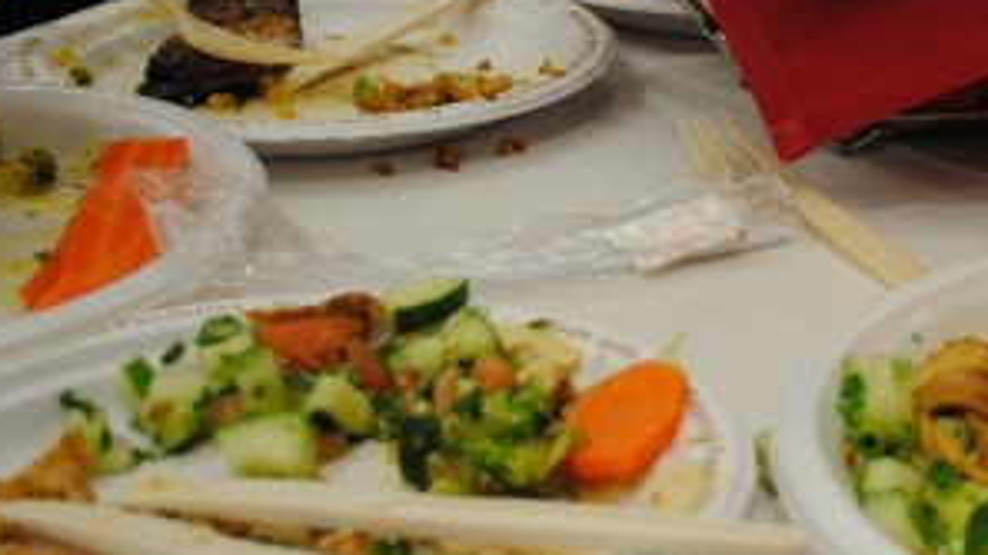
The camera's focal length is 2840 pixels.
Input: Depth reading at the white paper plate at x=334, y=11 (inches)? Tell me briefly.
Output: Roughly 45.1 inches.
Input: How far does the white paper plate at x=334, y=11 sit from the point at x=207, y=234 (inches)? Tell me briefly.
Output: Somewhere around 12.8 inches.
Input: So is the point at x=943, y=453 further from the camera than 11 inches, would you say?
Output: Yes
